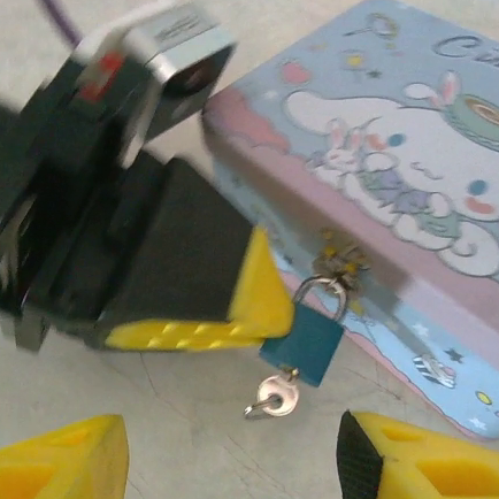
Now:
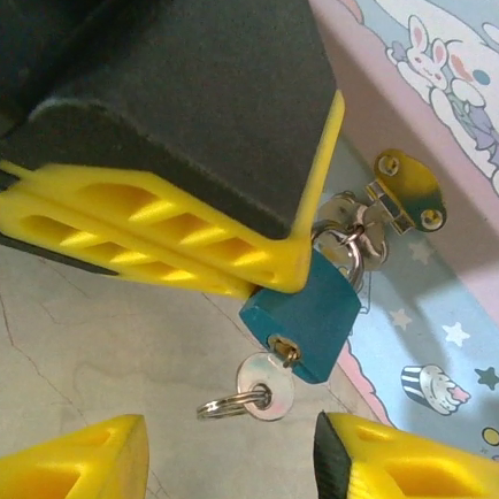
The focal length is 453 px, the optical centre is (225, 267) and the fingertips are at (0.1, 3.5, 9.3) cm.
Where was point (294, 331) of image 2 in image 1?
[293, 359]
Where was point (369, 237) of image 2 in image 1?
[347, 277]
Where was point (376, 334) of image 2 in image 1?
[386, 338]
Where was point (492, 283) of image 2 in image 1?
[413, 295]
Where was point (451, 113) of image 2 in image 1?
[359, 187]
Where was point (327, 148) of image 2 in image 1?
[251, 266]
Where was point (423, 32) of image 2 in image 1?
[341, 129]
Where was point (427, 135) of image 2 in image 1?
[337, 214]
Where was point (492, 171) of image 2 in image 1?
[394, 219]
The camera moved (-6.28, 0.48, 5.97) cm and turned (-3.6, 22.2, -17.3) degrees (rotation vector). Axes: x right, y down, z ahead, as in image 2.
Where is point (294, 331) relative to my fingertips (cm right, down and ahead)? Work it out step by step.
Same point in image 1: (293, 359)
Lens distortion: small
Corrected for the turn = (293, 359) rotated by (3.6, -22.2, 17.3) degrees = (91, 321)
Disparity in x = 91 - 294 = -203 px
Pixels from centre = 91 - 225 = -134 px
Depth = (focal length · move right - pixels from centre · move ahead) / disparity = (453 · (-6.28) - (-134) · 5.97) / (-203) = (-2844.84 - (-799.98)) / (-203) = -2044.86 / (-203) = 10.1 cm
Right of the camera = (x - centre x) · depth / focal length = (294 - 225) · 10.1 / 453 = 1.5 cm
Down from the camera = (y - centre y) · depth / focal length = (331 - 267) · 10.1 / 453 = 1.4 cm
From the fingertips = (right, down, depth) - fingertips = (1.5, 1.4, 10.1) - (0.1, 3.5, 9.3) = (1.4, -2.1, 0.8) cm
Would closing now pinch that exact spot? no
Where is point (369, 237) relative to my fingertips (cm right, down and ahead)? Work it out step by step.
Same point in image 1: (347, 277)
Lens distortion: small
Corrected for the turn = (347, 277) rotated by (3.6, -22.2, 17.3) degrees = (167, 257)
Disparity in x = 167 - 369 = -202 px
Pixels from centre = 167 - 225 = -58 px
Depth = (focal length · move right - pixels from centre · move ahead) / disparity = (453 · (-6.28) - (-58) · 5.97) / (-202) = (-2844.84 - (-346.26)) / (-202) = -2498.58 / (-202) = 12.4 cm
Right of the camera = (x - centre x) · depth / focal length = (369 - 225) · 12.4 / 453 = 3.9 cm
Down from the camera = (y - centre y) · depth / focal length = (237 - 267) · 12.4 / 453 = -0.8 cm
From the fingertips = (right, down, depth) - fingertips = (3.9, -0.8, 12.4) - (0.1, 3.5, 9.3) = (3.8, -4.3, 3.1) cm
Would closing now pinch that exact spot? no
